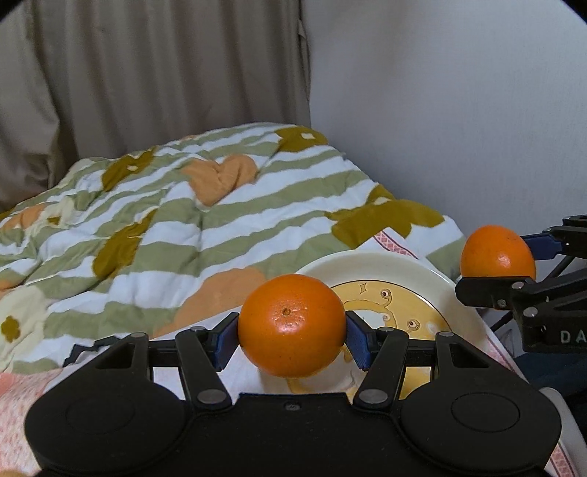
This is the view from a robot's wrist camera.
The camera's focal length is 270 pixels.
The distance from the camera to point (119, 310) is forty-one centimetres.
Of point (495, 126) and the pale wall at (459, 110), the more distant from the viewpoint is the pale wall at (459, 110).
The rumpled quilt at (176, 220) has a depth from the camera of fifty-eight centimetres.
Measured from the camera, the farther of point (142, 46) and point (276, 415) is point (142, 46).
The estimated depth of point (374, 117) from the camera is eighty-two centimetres.
Of point (125, 89) and point (383, 266), the lower depth value goes to point (383, 266).
The distance separating the rumpled quilt at (176, 220) and point (119, 310) is roughly twenty-five centimetres.
